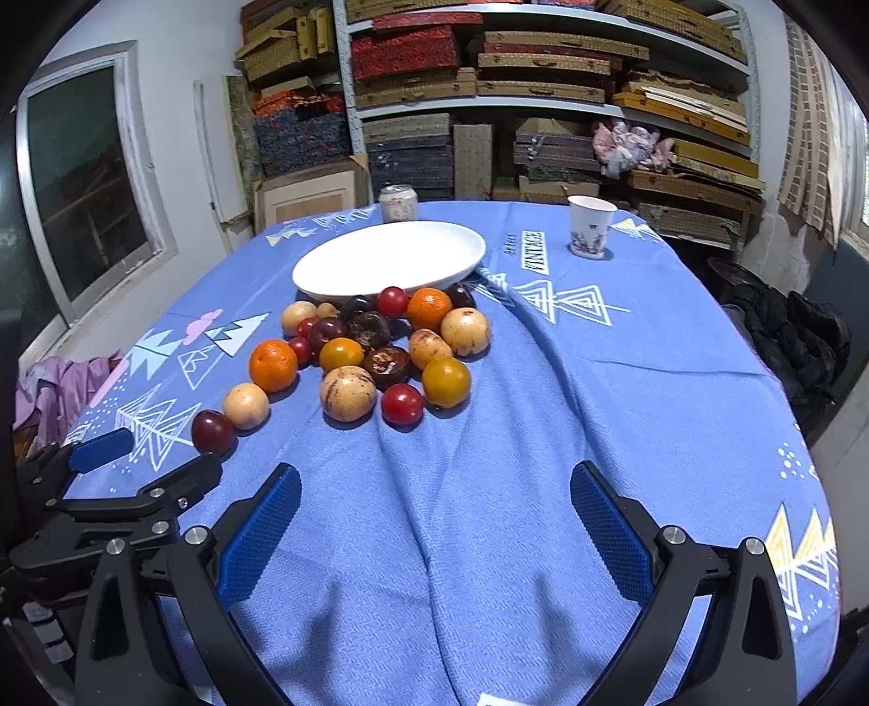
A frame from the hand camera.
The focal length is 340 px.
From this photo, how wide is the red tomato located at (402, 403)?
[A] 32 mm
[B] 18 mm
A
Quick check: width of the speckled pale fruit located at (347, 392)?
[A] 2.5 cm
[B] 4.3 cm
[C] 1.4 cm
B
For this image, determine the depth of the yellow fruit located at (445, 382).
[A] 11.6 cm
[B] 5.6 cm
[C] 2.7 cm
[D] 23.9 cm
D
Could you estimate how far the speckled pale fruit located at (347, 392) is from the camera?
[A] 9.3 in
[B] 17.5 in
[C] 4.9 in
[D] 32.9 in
A
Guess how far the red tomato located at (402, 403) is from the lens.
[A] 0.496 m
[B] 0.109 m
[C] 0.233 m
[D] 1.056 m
C
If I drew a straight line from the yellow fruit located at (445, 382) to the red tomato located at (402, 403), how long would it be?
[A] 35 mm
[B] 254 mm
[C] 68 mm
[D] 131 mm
A
